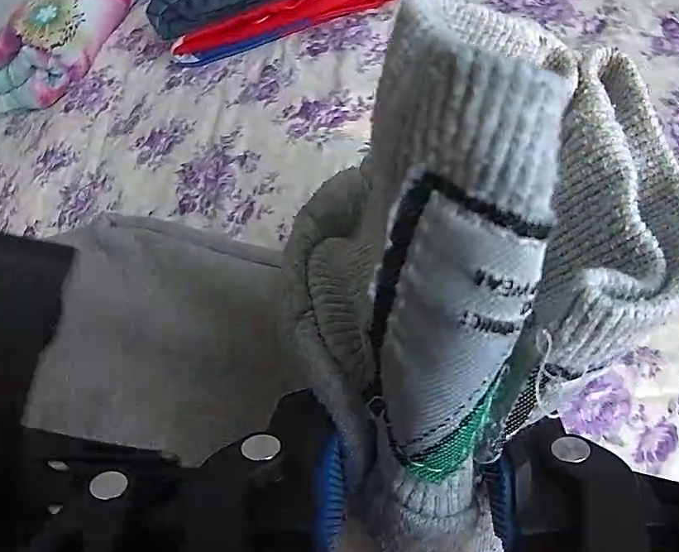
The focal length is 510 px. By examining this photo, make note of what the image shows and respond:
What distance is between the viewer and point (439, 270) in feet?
0.215

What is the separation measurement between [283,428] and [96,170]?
1.334 feet

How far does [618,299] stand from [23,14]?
0.659 m

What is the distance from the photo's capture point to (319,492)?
3.09 inches

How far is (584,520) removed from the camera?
2.41 inches

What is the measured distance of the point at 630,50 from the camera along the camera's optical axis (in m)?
0.264

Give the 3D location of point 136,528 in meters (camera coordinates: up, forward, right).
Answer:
(-0.041, 0.070, -0.034)

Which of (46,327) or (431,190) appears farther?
(46,327)

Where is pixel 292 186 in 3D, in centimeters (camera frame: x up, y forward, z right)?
(5.5, 31.3, -3.0)

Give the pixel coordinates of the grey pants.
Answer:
(165, 322)

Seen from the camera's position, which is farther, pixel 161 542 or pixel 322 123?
pixel 322 123

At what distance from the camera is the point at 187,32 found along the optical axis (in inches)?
16.57

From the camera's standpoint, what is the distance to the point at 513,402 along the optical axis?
8.1cm

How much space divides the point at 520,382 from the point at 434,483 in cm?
2.6

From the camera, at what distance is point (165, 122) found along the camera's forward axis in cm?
41.1

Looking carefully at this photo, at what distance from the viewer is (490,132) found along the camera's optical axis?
0.188 ft

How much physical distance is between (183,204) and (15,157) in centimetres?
32.7

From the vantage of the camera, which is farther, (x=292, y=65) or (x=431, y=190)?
(x=292, y=65)
